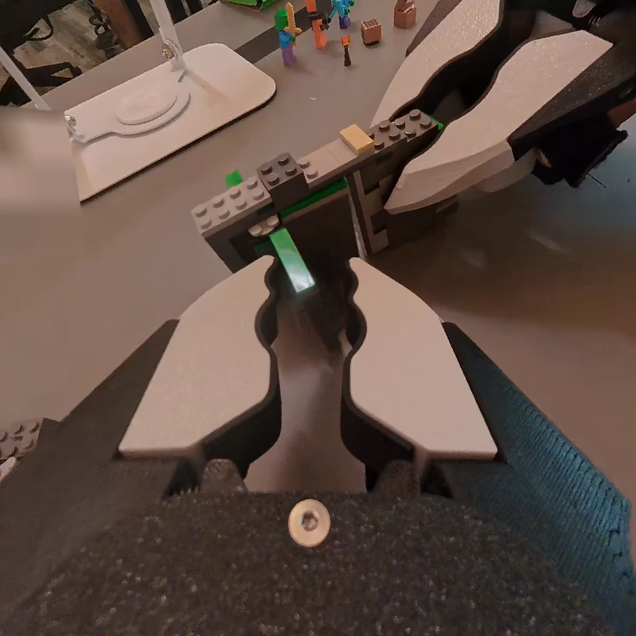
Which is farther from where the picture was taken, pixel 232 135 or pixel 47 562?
pixel 232 135

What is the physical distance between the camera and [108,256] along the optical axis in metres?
0.24

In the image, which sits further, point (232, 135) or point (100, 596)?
point (232, 135)

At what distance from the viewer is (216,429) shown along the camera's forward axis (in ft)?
0.22

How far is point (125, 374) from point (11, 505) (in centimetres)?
2.7

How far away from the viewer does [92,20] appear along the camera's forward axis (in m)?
2.32

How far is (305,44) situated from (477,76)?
0.904ft

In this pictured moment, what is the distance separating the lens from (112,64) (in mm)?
396

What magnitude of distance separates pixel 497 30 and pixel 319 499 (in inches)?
7.08

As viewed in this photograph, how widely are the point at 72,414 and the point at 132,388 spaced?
0.036 feet

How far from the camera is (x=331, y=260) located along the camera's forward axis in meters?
0.18

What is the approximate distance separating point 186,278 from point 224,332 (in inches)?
5.98

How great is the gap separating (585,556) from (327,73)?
37.1 centimetres

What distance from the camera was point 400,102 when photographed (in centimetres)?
15.2

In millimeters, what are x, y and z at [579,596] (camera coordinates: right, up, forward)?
(33, -34, 47)

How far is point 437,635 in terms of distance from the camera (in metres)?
0.04

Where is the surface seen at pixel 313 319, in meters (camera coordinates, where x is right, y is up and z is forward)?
(-0.002, 0.000, 0.157)

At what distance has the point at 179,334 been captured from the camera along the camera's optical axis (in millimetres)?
88

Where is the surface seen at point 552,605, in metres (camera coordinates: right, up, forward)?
(0.029, -0.035, 0.046)

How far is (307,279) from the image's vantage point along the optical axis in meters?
0.13
